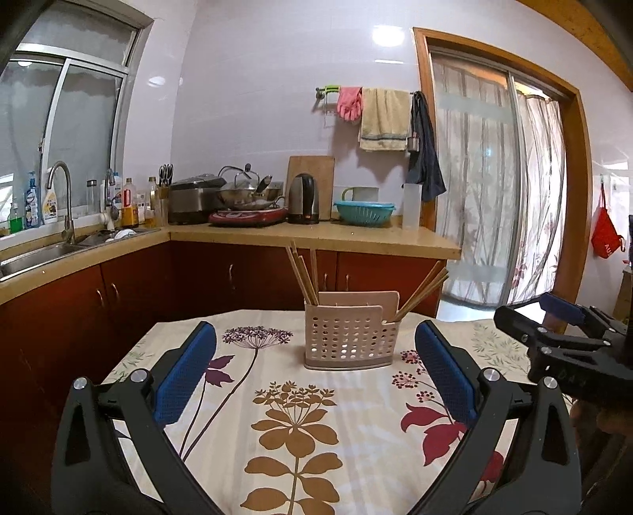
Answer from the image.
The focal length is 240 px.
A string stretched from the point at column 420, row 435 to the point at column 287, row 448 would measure 7.8 in.
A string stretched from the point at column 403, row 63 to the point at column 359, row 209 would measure 38.3 in.
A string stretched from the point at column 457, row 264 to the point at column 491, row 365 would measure 45.9 in.
